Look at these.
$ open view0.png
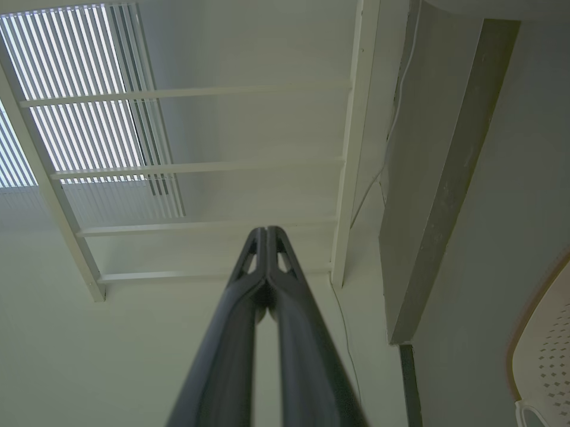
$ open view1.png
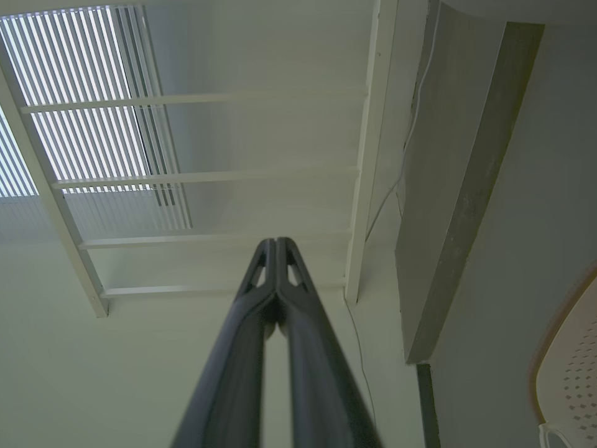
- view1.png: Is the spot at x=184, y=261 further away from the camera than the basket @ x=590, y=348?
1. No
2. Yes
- 2. Yes
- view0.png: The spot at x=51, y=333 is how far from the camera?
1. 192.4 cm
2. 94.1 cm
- 2. 94.1 cm
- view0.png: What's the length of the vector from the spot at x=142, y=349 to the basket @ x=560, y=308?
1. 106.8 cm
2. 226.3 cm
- 1. 106.8 cm
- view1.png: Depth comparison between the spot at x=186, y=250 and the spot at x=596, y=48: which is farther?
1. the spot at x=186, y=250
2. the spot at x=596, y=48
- 1. the spot at x=186, y=250
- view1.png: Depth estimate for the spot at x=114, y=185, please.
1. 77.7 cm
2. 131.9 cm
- 1. 77.7 cm
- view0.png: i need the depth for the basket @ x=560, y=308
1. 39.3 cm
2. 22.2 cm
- 1. 39.3 cm
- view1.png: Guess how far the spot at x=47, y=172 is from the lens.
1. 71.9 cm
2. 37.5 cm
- 1. 71.9 cm
